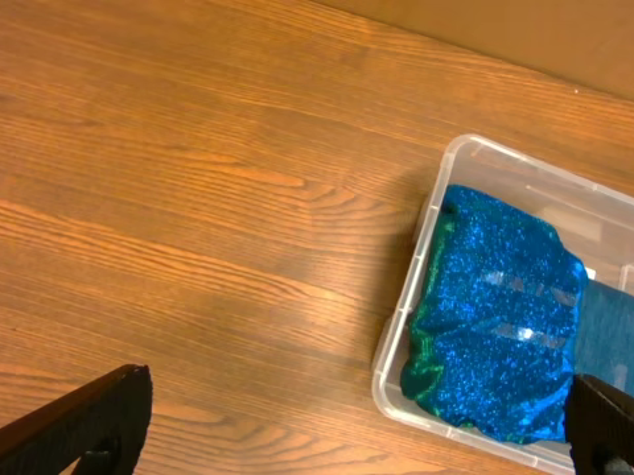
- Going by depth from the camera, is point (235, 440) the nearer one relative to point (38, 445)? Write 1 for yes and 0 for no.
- 0
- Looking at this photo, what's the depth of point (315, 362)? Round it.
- Approximately 0.49 metres.
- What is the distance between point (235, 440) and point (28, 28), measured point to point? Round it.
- Approximately 0.56 metres.
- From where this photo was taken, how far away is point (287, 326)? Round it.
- Approximately 0.50 metres.
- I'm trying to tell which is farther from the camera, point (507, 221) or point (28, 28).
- Point (28, 28).
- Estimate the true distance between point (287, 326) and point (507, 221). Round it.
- Approximately 0.27 metres.
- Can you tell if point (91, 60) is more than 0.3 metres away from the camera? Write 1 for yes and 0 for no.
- 1
